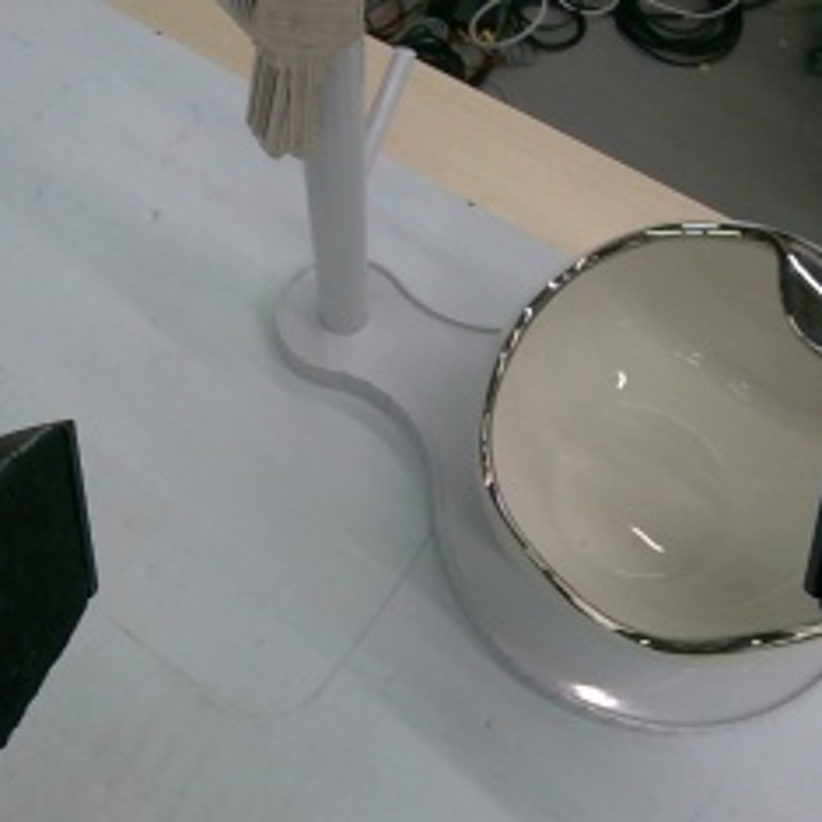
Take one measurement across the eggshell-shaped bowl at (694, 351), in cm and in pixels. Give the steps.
Physical size ~ 16.5 cm
Edges: (579, 703), (790, 234)
Size in the image = sqrt((790 - 579)**2 + (703 - 234)**2) = 514 px
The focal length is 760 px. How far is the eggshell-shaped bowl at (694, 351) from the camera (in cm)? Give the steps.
Distance = focal length * physical size / size in the image = 760 * 16.5 / 514 = 24.4 cm
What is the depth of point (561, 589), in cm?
22.0
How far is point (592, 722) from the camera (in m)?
0.271
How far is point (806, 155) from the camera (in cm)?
127.5
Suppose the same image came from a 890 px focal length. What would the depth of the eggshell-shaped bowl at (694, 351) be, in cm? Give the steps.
Distance = focal length * physical size / size in the image = 890 * 16.5 / 514 = 28.6 cm
